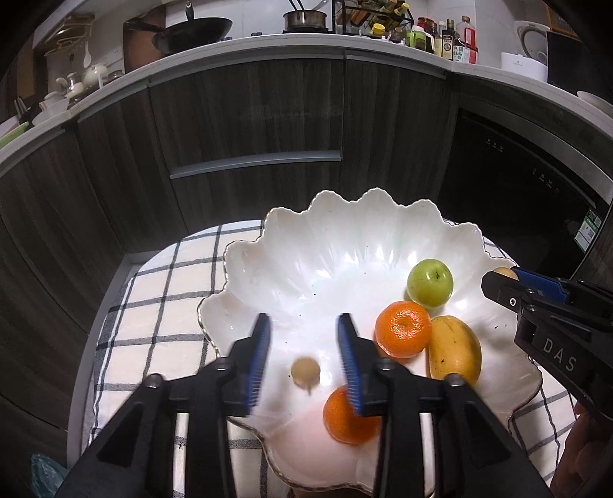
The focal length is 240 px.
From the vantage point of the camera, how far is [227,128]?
609 mm

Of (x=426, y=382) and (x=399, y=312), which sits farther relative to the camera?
(x=399, y=312)

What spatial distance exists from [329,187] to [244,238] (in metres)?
0.550

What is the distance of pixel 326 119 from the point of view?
62.0 cm

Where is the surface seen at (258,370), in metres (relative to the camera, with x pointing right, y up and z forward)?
(-0.018, -0.045, 0.087)

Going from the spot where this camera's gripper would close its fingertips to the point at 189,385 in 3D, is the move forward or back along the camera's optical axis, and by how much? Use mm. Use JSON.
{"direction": "back", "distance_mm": 61}

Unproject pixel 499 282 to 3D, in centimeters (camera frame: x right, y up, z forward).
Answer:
(12.7, -1.5, 11.4)

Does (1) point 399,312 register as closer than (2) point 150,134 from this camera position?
Yes

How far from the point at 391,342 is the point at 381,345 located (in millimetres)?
11

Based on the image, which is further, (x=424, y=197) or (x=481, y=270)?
(x=424, y=197)

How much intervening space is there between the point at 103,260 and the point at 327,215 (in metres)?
0.977

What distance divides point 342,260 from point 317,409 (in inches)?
6.19

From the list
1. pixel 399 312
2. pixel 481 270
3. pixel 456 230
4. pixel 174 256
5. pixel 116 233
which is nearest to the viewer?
pixel 399 312

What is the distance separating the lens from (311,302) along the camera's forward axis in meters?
0.229

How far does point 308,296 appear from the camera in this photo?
0.233m

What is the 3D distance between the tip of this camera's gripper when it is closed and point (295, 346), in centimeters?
7.7

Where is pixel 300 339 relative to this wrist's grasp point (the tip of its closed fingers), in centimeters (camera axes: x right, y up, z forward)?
(-0.3, -3.6, 7.0)

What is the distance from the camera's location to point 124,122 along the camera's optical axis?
501 millimetres

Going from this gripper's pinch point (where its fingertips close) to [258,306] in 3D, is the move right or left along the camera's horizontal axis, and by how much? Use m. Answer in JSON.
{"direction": "left", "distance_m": 0.039}

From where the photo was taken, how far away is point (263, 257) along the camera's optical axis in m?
0.218

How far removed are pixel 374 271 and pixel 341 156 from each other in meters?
0.574

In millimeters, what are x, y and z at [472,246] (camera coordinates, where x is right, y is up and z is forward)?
(184, 15, 208)

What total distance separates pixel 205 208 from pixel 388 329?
790 mm

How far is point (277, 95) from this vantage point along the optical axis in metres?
0.555

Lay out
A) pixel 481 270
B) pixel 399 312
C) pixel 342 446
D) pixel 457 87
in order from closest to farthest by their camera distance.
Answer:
pixel 342 446 → pixel 399 312 → pixel 481 270 → pixel 457 87

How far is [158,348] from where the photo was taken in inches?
7.60

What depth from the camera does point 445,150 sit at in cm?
67.3
